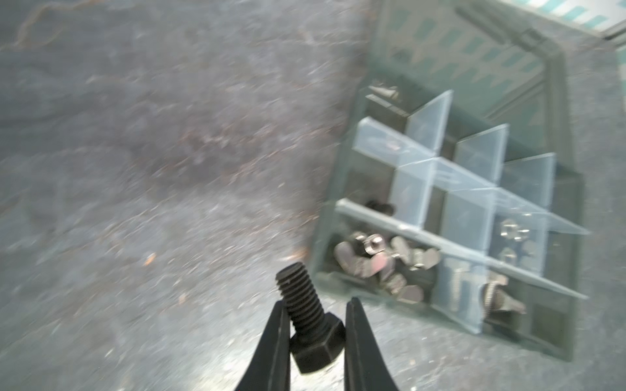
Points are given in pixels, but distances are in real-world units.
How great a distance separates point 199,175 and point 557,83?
19.49 inches

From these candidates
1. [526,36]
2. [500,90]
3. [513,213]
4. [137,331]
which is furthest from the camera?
[526,36]

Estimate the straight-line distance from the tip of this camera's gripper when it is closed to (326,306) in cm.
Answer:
13.1

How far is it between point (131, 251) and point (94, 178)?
6.2 centimetres

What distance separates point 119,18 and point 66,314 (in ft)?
0.741

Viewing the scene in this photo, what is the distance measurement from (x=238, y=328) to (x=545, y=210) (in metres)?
0.321

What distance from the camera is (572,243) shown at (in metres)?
0.253

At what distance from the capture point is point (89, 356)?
16.2cm

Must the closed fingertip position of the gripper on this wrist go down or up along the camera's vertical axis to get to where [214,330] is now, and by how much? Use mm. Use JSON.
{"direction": "down", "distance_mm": 61}

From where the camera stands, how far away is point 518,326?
0.272 meters

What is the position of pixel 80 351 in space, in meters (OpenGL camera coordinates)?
(-0.174, -0.112, -0.161)

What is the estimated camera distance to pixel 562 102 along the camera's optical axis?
0.311 metres

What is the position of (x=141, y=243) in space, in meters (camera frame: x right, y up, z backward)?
(-0.142, -0.041, -0.177)

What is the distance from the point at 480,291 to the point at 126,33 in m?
0.375

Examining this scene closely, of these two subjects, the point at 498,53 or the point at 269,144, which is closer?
the point at 269,144

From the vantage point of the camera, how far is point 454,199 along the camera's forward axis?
0.246 m

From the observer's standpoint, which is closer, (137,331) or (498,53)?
(137,331)

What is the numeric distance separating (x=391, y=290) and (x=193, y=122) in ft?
0.773

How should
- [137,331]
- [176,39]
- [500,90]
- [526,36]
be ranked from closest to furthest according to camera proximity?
1. [137,331]
2. [176,39]
3. [500,90]
4. [526,36]

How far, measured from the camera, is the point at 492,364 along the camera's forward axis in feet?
0.851

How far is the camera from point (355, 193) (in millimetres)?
229

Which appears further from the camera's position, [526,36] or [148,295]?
[526,36]

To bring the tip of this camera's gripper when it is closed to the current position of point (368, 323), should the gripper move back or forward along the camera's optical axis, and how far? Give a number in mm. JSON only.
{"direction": "back", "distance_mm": 23}

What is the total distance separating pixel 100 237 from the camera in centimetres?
17.0

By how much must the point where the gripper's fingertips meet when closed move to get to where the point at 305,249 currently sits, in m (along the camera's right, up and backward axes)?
(-0.010, -0.004, -0.118)

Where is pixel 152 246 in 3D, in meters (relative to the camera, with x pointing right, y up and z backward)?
(-0.135, -0.044, -0.179)

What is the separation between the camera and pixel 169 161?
0.188m
